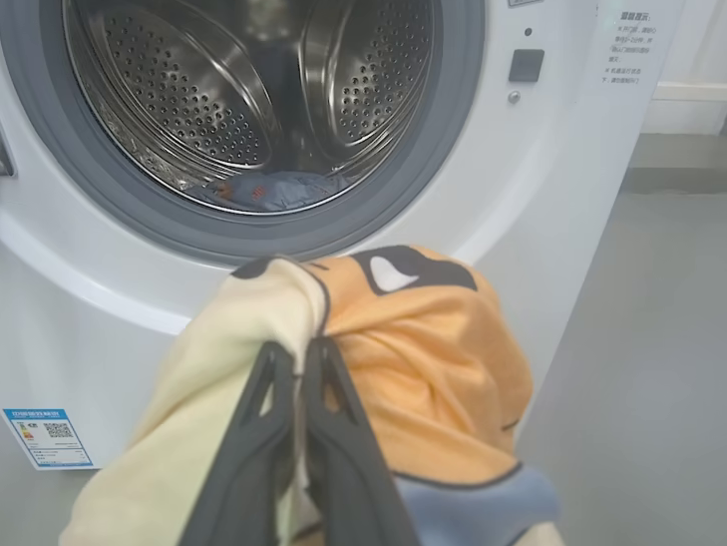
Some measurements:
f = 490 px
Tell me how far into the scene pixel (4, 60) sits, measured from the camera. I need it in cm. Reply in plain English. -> I'd say 29.2 centimetres.
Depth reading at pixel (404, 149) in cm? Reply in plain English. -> 38.6 centimetres or so.
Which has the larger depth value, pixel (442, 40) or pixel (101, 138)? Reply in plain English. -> The more distant is pixel (101, 138).
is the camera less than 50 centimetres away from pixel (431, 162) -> Yes.
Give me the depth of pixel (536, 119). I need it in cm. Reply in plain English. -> Around 36.9 centimetres.
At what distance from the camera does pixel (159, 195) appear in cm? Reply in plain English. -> Roughly 41.6 centimetres.
